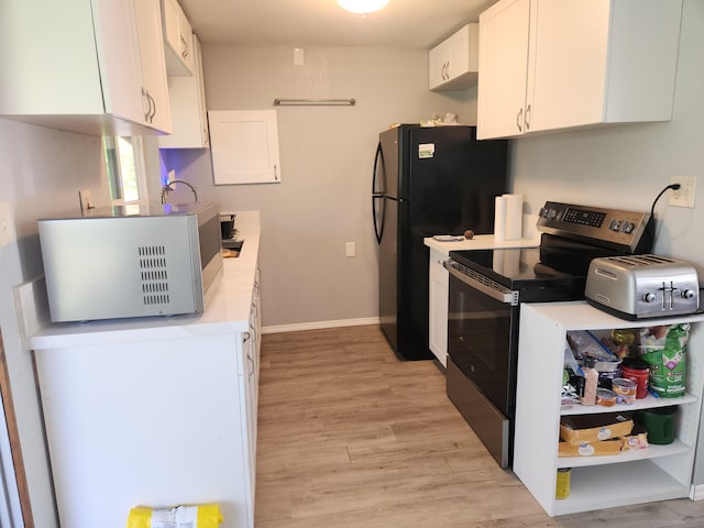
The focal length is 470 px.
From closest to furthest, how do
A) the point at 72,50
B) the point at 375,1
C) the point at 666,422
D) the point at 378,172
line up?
the point at 72,50 < the point at 666,422 < the point at 375,1 < the point at 378,172

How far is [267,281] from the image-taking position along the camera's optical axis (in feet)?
12.5

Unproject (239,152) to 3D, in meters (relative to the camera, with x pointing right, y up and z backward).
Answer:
(-0.86, 0.85, -3.59)

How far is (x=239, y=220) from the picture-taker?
11.9 ft

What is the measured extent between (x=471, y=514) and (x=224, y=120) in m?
3.01

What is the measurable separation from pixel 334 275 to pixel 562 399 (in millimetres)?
2350

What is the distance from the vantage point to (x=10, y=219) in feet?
4.32

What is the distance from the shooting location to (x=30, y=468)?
1386 millimetres

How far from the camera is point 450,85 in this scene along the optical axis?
11.6 feet

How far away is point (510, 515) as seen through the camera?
1.85m

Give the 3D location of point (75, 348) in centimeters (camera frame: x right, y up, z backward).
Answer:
(-84, -26, -143)

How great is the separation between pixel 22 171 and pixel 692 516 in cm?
264

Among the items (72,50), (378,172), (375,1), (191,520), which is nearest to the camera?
(72,50)

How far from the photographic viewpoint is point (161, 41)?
6.60ft

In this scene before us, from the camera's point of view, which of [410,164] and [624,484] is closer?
[624,484]

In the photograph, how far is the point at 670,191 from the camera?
191 centimetres

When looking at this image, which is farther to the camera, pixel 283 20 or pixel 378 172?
pixel 378 172

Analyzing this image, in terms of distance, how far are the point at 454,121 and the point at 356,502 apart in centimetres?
259

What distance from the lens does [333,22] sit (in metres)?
2.96

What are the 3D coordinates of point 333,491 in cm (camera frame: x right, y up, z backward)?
(-8, -97, -201)

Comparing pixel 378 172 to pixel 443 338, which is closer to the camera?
pixel 443 338

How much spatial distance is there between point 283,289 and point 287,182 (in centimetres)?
87

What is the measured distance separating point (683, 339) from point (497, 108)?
1.55 metres
